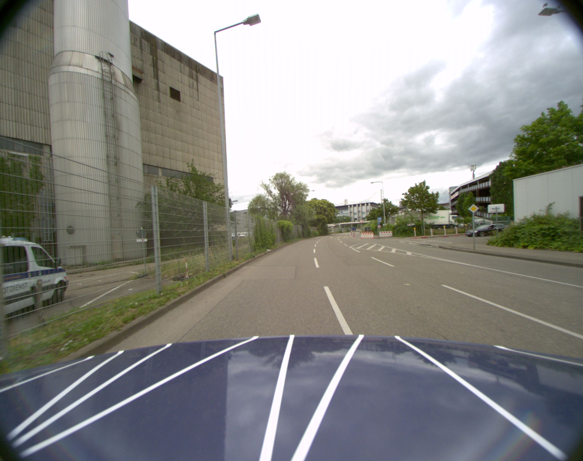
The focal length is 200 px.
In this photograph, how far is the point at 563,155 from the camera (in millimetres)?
16088

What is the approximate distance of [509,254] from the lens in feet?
35.7

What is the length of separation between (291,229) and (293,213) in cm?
1094

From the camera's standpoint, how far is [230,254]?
948cm

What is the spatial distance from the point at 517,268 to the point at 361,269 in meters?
5.98

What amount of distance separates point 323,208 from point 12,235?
55.9 metres

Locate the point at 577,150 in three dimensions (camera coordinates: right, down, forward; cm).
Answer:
(2015, -581, 1450)

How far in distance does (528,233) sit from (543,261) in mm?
5246

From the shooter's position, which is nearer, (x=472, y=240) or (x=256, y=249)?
(x=256, y=249)

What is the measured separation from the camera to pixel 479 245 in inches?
613

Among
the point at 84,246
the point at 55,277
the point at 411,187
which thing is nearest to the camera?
the point at 55,277

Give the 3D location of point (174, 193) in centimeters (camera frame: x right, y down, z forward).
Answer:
(-1392, -466, 2420)

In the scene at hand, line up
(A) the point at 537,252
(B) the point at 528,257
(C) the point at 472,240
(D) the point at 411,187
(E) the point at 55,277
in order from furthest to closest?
(D) the point at 411,187 → (C) the point at 472,240 → (A) the point at 537,252 → (B) the point at 528,257 → (E) the point at 55,277

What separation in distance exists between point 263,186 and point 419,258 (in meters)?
38.8

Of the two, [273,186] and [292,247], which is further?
[273,186]

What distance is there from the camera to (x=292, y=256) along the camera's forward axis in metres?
13.0

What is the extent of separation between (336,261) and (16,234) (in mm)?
23659

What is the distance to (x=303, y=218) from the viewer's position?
42478 millimetres

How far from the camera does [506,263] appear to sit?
9.33 metres

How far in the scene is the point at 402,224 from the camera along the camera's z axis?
110 ft

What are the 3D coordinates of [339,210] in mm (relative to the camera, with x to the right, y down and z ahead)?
(16428, -7765, 71857)

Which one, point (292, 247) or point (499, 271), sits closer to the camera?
point (499, 271)

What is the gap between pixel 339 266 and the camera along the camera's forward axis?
29.8ft
